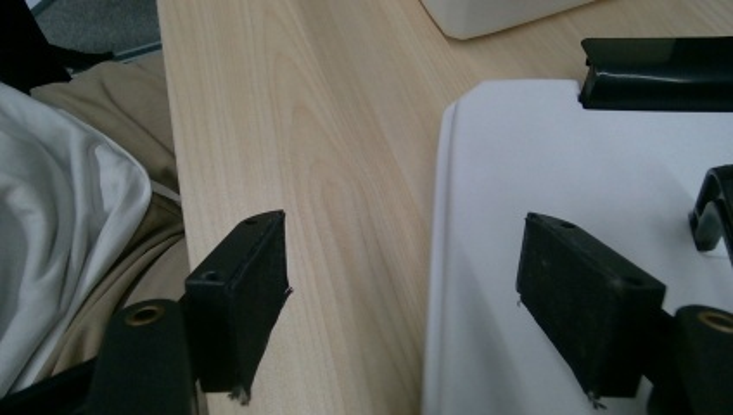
Question: Depth ordering question: the spot at pixel (239, 189) in front of the lid at pixel (493, 184) relative to the camera? (Y/N)
Answer: N

Question: Estimate how far from the lens the spot at pixel (291, 260) is. Roughly is fine.
Answer: 18 cm

Question: So how far is the lid at pixel (493, 184) from the spot at pixel (291, 260)? Roughly is fine.
Answer: 10 cm

Question: Camera distance of the spot at pixel (377, 109)? Roughly is fine.
Answer: 20 cm

Question: How far are the spot at pixel (427, 384) and the spot at pixel (336, 189) from each other? Roughly is fine.
Answer: 10 cm

Question: From the camera's point of view, is the spot at pixel (336, 189) more than 40 cm away? (Y/N)
Answer: N

Question: What's the range from the camera to the spot at pixel (427, 384)? Roughly is fine.
Answer: 13 cm

